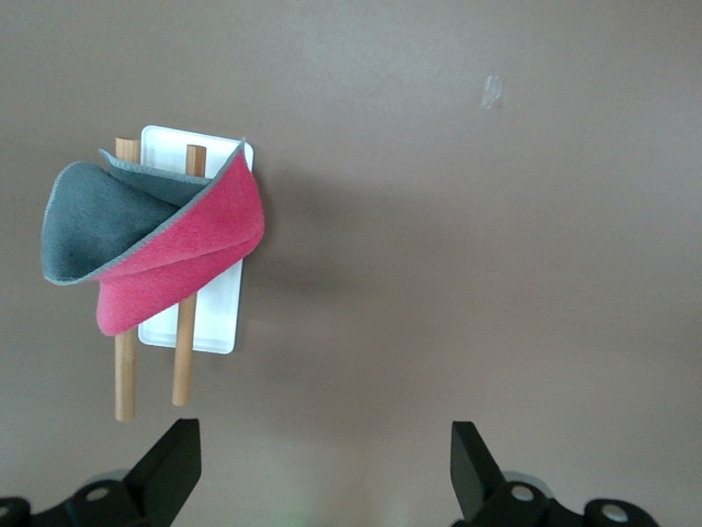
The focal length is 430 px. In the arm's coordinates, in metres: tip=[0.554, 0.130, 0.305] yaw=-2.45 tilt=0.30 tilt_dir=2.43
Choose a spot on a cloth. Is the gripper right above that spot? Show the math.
Cloth: at (154, 246)
Where the gripper would land: (327, 216)
Gap right in the image ≈ -0.126 m
Gap up in the image ≈ 0.021 m (as if seen from straight overhead; perspective puts the point's pixel below the landing spot)
Image right, in the arm's axes = (cos(yaw), sin(yaw)) = (cos(-2.45), sin(-2.45)) = (-0.770, -0.638)
Image up, in the arm's axes = (-sin(yaw), cos(yaw)) = (0.638, -0.770)
Move = gap right × image right + gap up × image up = -0.126 × (-0.770, -0.638) + 0.021 × (0.638, -0.770) = (0.110, 0.064) m
New position = tip + move = (0.554, 0.130) + (0.110, 0.064) = (0.664, 0.194) m
Length of the move = √(0.110² + 0.064²) = 0.127 m
Lined up (within 0.02 m)? 0.127 ≥ 0.02, so no
